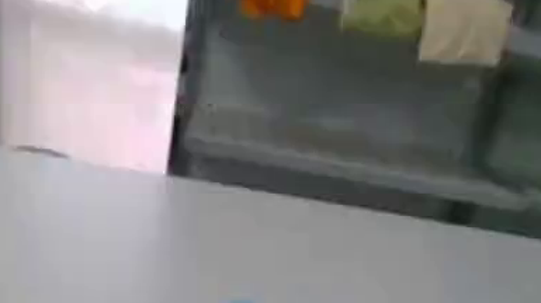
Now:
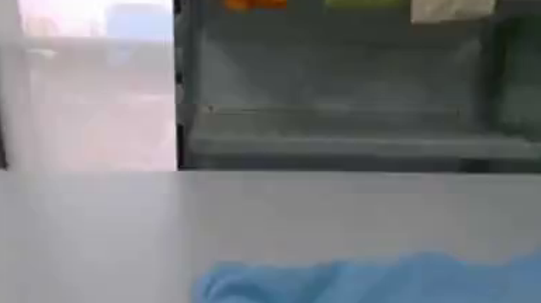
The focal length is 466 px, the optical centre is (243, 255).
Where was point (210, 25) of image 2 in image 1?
[222, 24]
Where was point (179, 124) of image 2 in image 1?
[176, 115]
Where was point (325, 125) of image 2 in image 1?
[320, 143]
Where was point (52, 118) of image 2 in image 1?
[48, 88]
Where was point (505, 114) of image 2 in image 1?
[493, 159]
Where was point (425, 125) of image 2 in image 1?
[416, 159]
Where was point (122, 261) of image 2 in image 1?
[105, 269]
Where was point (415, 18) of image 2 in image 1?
[422, 56]
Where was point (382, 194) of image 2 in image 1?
[367, 232]
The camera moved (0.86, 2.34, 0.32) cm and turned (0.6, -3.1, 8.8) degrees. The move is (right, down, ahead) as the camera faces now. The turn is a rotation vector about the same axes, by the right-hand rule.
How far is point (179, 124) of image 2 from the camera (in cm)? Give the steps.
In image 1: (176, 115)
Lens distortion: small
With the camera's turn undone = (176, 115) rotated by (-0.6, 3.1, -8.8) degrees = (182, 131)
Parallax in y = 131 - 124 = 7 px, too small to triangulate
Estimated depth ~ 97.4 cm
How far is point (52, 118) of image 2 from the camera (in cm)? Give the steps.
In image 1: (48, 88)
Lens distortion: small
With the camera's turn undone = (48, 88) rotated by (-0.6, 3.1, -8.8) degrees = (55, 126)
Parallax in y = 126 - 118 = 8 px, too small to triangulate
Estimated depth ~ 162.6 cm
